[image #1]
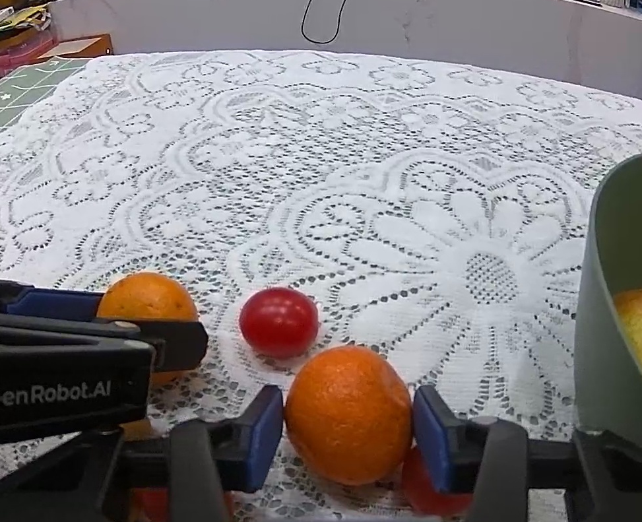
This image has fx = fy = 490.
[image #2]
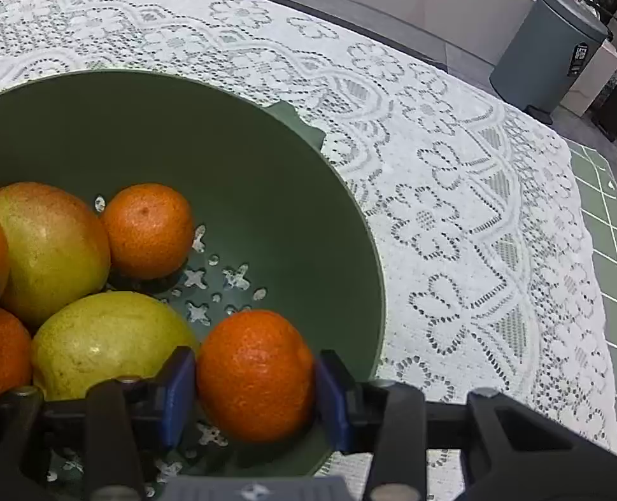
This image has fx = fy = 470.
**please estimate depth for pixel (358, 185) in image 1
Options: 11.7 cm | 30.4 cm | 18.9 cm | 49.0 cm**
30.4 cm

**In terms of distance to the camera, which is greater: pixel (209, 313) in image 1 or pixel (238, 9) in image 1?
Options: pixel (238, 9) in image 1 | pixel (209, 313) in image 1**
pixel (238, 9) in image 1

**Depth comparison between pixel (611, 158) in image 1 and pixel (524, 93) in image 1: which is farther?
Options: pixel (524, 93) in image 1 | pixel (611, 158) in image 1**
pixel (524, 93) in image 1

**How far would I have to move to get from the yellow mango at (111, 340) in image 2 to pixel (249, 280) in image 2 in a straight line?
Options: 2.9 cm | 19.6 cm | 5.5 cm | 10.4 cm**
10.4 cm

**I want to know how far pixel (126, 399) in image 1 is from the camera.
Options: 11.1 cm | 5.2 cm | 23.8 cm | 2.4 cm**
11.1 cm

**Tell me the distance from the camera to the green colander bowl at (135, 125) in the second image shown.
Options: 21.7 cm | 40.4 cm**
21.7 cm

